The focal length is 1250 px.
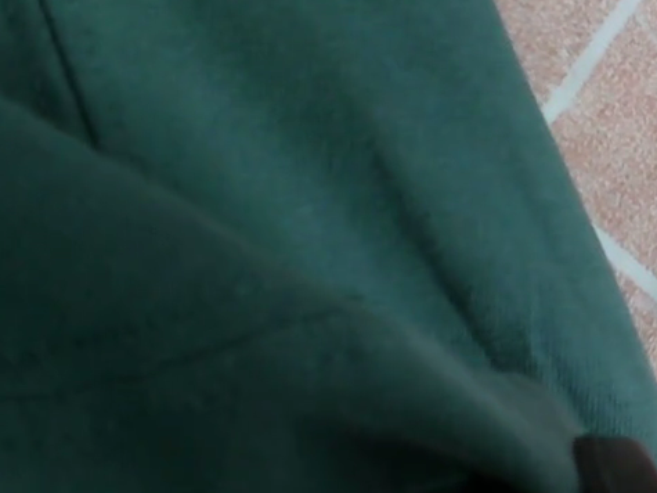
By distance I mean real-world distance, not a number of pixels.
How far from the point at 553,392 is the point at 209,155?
0.184 feet

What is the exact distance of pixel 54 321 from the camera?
136 mm

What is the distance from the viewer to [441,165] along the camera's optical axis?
0.16m

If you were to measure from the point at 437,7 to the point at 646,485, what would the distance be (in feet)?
0.26

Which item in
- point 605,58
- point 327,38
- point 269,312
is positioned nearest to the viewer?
point 269,312

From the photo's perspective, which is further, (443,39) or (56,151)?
(443,39)

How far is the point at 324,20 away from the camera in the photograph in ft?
0.50

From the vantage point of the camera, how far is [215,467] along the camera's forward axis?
136 millimetres

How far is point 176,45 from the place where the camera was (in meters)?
0.15

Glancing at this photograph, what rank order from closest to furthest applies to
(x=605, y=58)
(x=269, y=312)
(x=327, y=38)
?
(x=269, y=312), (x=327, y=38), (x=605, y=58)

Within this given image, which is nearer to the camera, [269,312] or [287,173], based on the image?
[269,312]

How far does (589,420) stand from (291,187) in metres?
0.05

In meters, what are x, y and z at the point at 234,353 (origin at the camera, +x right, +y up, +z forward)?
(-0.010, -0.011, 0.133)

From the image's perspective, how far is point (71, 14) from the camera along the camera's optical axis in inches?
5.62

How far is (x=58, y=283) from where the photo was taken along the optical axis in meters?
0.14

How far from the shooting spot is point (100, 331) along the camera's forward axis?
13.6 centimetres

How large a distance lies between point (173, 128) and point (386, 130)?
0.03 m

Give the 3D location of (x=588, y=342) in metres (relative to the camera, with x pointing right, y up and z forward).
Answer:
(0.035, -0.013, 0.169)

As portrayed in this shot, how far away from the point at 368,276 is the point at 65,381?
0.04 m

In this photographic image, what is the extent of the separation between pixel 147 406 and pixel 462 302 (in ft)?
0.15

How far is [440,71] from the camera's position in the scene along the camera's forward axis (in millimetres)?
159

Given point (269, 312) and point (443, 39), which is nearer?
point (269, 312)

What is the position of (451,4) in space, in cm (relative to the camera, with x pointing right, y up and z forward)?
(1.6, 3.1, 15.9)
